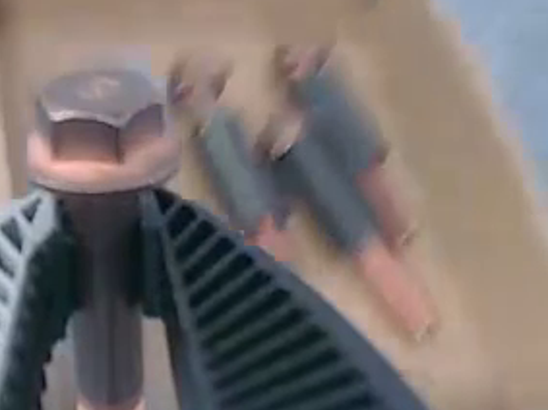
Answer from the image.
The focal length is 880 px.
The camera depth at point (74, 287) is 12.2 centimeters.
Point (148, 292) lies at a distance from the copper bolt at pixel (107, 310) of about 0.7 centimeters.
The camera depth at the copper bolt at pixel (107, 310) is 12.6 centimeters.
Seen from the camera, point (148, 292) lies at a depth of 12.4 centimeters.
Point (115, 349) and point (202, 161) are 17.3 centimeters apart.
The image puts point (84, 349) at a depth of 13.0 centimeters.
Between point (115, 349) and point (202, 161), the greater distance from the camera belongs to point (202, 161).
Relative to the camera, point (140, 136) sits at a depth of 11.4 centimeters.
